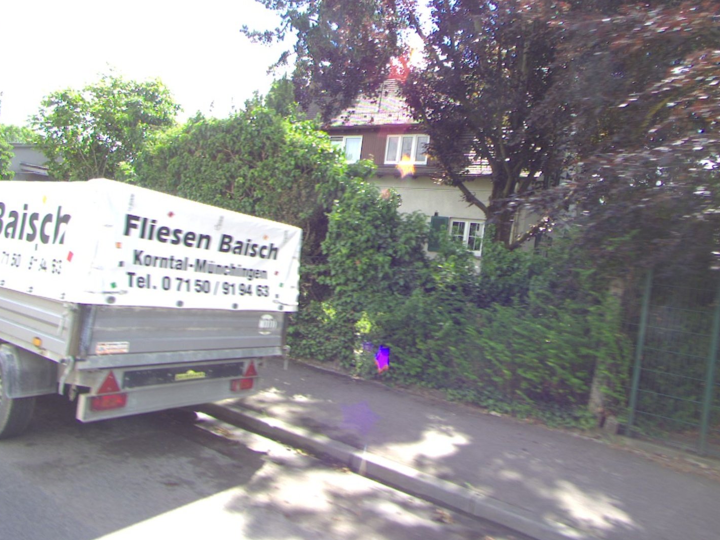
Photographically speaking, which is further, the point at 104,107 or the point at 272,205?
the point at 104,107

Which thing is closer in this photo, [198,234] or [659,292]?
[198,234]

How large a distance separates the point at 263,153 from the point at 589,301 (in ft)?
16.7

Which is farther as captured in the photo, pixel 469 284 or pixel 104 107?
pixel 104 107

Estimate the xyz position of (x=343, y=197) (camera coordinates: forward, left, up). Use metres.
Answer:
(6.93, 0.22, 0.97)

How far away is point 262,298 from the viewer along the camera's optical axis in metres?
4.09

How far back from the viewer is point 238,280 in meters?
3.90

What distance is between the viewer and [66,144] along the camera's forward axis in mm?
12448

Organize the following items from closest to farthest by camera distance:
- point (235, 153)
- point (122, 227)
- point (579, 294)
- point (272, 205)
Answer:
point (122, 227)
point (579, 294)
point (272, 205)
point (235, 153)

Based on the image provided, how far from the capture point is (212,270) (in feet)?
12.0

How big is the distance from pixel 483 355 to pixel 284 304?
2633mm

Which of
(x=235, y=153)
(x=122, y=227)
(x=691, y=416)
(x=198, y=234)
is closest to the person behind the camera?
(x=122, y=227)

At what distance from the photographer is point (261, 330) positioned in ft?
13.7

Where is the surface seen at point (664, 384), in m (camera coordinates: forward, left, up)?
(5.13, -3.20, -1.16)

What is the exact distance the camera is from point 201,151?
7.99 metres

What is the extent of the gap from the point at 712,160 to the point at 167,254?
400cm

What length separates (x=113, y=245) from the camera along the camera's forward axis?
3.02 meters

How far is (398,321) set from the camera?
592cm

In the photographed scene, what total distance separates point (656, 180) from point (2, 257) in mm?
5024

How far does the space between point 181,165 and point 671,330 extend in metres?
7.15

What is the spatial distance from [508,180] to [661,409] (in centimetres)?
687

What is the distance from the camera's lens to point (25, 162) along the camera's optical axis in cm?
3290

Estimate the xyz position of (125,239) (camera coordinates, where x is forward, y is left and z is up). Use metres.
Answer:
(3.09, 1.43, 0.18)
